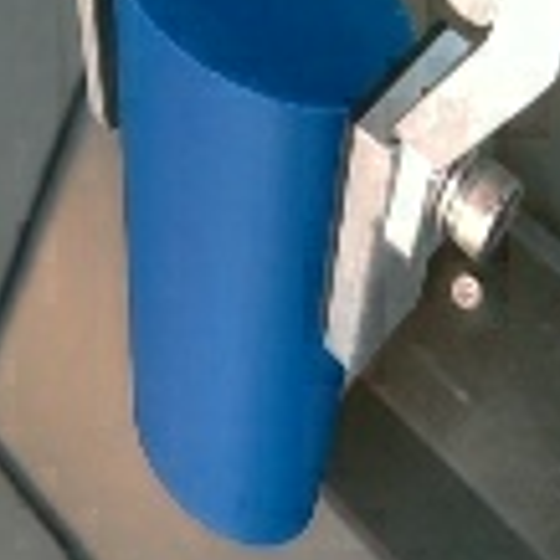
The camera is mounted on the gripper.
how far is it the point at 69,187 to the point at 151,557
In mm, please. Number only. 142
Which is at a greater distance from the camera, the point at 470,398 or the point at 69,187? point at 69,187
the point at 336,161 vs the point at 490,300, which is further away point at 490,300
Work out how far the point at 454,115 is from the camera's viewpoint. In mm, please. Number only. 105
Does the point at 151,125 fall at a range of less than 220 mm from the camera? Yes.
What's the depth to the point at 151,557? In mm, please. Number only. 377
